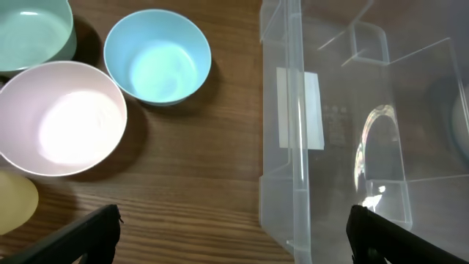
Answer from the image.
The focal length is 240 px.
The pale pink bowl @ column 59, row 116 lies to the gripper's left.
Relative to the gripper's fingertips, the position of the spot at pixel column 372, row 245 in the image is lower.
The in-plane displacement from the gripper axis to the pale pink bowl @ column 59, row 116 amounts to 20.2cm left and 3.1cm down.
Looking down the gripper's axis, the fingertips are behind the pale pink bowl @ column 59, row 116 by 18.0cm.
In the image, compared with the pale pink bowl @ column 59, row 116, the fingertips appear lower.
